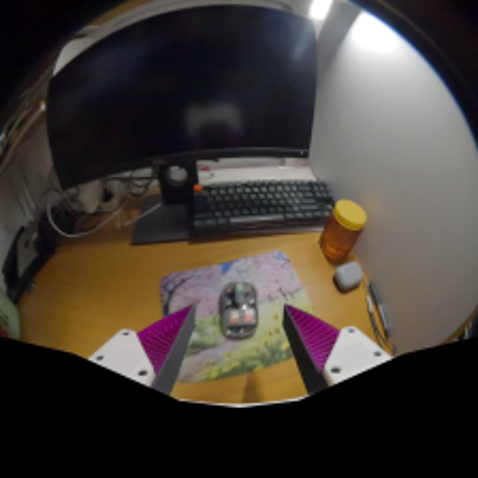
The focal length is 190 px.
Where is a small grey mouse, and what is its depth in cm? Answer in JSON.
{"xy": [237, 301], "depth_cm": 28.4}
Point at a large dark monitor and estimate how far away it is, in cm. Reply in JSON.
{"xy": [180, 86], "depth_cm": 20.4}
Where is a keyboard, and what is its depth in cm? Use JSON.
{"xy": [220, 210], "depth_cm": 40.0}
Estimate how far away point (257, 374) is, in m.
0.237
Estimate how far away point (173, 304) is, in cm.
31.2
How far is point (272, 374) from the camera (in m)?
0.236
